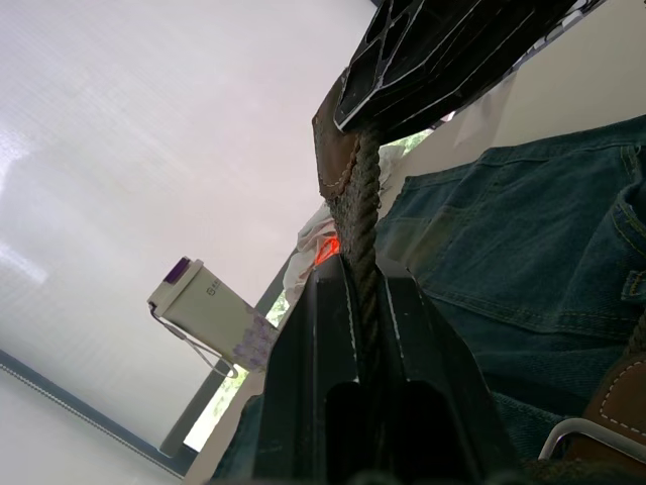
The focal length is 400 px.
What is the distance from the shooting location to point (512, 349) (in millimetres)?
216

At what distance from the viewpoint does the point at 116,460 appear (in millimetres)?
693

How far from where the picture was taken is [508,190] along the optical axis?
0.334 metres

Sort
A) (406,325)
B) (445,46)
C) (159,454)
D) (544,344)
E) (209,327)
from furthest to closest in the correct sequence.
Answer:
(159,454), (209,327), (544,344), (445,46), (406,325)

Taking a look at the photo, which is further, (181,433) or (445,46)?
(181,433)

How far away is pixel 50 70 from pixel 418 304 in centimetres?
100.9

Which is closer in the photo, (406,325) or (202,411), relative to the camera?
(406,325)

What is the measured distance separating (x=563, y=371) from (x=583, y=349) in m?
0.014

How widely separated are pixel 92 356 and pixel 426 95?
82.2cm

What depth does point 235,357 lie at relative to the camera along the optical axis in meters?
0.506

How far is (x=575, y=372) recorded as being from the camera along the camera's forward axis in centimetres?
16.9

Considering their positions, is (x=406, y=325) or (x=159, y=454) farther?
(x=159, y=454)

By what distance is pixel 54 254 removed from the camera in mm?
767

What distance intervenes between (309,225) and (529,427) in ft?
1.890

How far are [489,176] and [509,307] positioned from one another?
0.589 feet

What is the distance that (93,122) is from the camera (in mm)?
826

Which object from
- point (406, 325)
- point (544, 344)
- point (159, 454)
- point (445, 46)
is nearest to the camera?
point (406, 325)

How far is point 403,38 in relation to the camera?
0.090m

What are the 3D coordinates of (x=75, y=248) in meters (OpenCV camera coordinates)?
(-0.484, 0.002, 0.779)

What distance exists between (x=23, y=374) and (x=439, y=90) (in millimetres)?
839

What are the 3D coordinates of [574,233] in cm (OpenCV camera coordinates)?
(15.4, -0.8, 23.8)

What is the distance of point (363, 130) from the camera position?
3.92 inches

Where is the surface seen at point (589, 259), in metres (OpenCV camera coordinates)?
(0.139, 0.006, 0.203)
